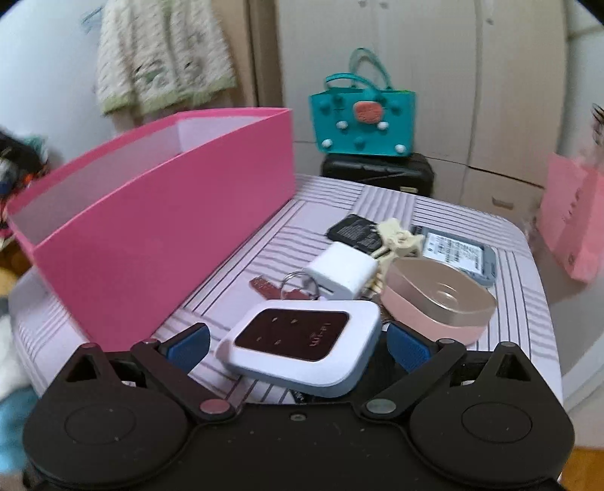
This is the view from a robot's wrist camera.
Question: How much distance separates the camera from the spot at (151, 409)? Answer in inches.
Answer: 2.0 inches

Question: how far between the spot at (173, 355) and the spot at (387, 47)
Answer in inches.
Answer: 41.0 inches

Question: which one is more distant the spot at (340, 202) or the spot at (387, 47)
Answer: The spot at (387, 47)

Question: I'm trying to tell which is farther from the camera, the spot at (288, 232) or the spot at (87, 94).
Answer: The spot at (87, 94)

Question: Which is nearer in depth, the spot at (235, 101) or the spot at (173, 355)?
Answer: The spot at (173, 355)

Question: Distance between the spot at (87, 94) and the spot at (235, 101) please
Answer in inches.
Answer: 34.9 inches

